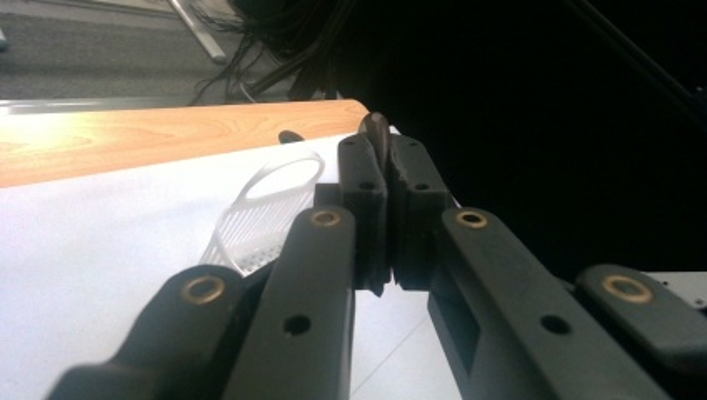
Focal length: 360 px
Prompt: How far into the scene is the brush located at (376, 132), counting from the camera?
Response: 4.5 inches from the camera.

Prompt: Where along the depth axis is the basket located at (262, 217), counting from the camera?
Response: It's about 13.1 inches away.

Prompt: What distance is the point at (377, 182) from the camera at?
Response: I'd estimate 3.6 inches.

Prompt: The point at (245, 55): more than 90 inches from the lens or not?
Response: nope

